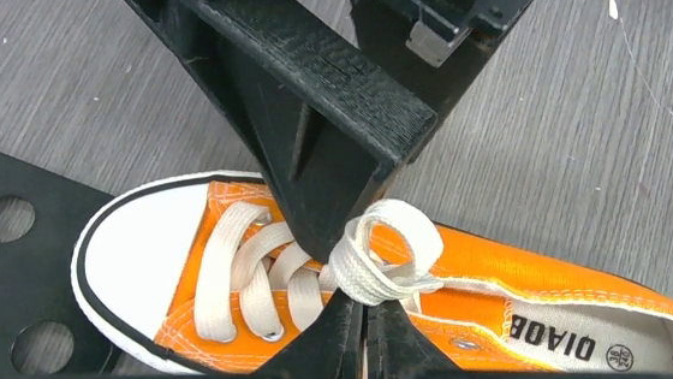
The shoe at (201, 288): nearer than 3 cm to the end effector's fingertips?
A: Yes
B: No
B: No
